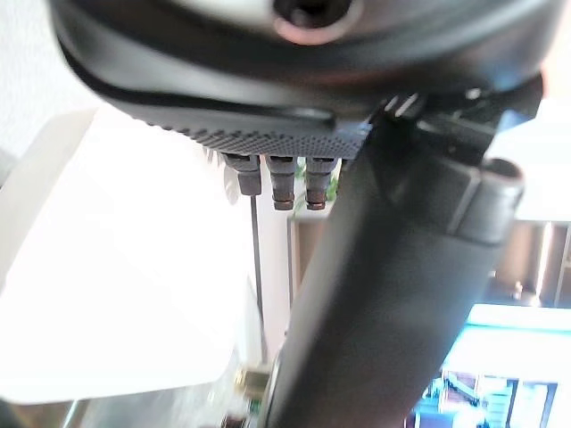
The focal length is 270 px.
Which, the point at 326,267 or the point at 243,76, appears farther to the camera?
the point at 326,267

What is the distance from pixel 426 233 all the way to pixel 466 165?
0.57 inches

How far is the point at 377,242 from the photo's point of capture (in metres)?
0.061

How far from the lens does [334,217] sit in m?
0.072

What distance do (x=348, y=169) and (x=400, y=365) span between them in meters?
0.051

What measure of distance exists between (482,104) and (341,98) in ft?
0.091

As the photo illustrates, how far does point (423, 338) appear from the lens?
0.204 feet

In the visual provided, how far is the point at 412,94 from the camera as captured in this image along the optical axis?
0.054m

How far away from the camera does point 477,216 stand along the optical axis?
0.050m

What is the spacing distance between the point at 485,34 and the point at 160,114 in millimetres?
67

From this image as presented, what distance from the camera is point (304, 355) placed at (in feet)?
0.267

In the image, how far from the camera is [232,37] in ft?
0.153

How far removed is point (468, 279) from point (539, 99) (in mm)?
36

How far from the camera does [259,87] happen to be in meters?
0.055

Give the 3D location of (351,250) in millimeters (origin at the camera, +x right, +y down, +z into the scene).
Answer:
(13, 6, 66)

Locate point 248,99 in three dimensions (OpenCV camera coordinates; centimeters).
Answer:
(-1.1, -2.7, 5.9)

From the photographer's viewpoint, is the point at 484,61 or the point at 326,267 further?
the point at 326,267

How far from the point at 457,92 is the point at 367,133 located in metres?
0.020

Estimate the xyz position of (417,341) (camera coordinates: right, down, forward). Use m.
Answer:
(0.028, 0.027, 0.063)

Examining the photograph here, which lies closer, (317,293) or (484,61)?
(484,61)

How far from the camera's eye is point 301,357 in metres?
0.083
